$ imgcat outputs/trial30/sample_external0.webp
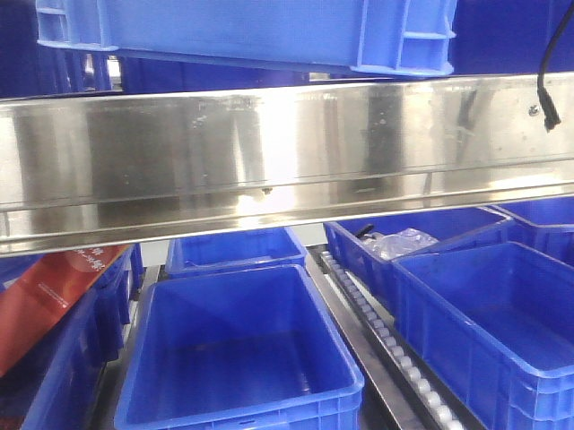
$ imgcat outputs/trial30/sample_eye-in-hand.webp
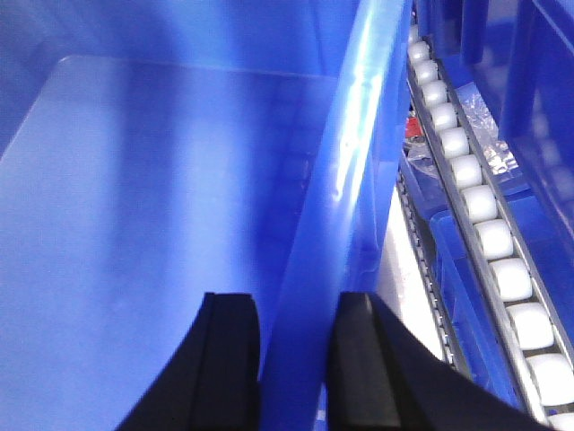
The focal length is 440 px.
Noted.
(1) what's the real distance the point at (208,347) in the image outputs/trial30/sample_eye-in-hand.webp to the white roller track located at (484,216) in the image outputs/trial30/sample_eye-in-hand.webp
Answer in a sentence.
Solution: The estimated distance from the white roller track located at (484,216) in the image outputs/trial30/sample_eye-in-hand.webp to the point at (208,347) in the image outputs/trial30/sample_eye-in-hand.webp is 33.8 centimetres.
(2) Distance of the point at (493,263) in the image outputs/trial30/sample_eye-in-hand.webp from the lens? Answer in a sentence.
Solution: In camera coordinates, the point at (493,263) in the image outputs/trial30/sample_eye-in-hand.webp has a depth of 36.5 centimetres.
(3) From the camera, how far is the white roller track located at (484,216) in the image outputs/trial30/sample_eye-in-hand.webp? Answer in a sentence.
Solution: The camera is separated from the white roller track located at (484,216) in the image outputs/trial30/sample_eye-in-hand.webp by 37.3 centimetres.
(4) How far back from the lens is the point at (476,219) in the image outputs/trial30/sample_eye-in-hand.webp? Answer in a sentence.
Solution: The range from the camera to the point at (476,219) in the image outputs/trial30/sample_eye-in-hand.webp is 37.7 centimetres.
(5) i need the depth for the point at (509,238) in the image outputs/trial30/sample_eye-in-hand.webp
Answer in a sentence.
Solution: Looking through the camera, the point at (509,238) in the image outputs/trial30/sample_eye-in-hand.webp is about 36.3 centimetres away.
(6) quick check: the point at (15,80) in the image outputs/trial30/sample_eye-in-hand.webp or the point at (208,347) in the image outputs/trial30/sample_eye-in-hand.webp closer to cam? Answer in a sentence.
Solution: Between the point at (15,80) in the image outputs/trial30/sample_eye-in-hand.webp and the point at (208,347) in the image outputs/trial30/sample_eye-in-hand.webp, the lens is nearest to the point at (208,347) in the image outputs/trial30/sample_eye-in-hand.webp.
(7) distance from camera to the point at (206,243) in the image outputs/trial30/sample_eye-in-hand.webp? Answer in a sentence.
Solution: Relative to the camera, the point at (206,243) in the image outputs/trial30/sample_eye-in-hand.webp sits at a depth of 28.7 centimetres.
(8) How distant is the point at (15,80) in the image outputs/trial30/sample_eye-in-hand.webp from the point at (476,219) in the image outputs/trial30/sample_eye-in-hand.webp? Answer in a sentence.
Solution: A string stretched from the point at (476,219) in the image outputs/trial30/sample_eye-in-hand.webp to the point at (15,80) in the image outputs/trial30/sample_eye-in-hand.webp would measure 40.4 centimetres.
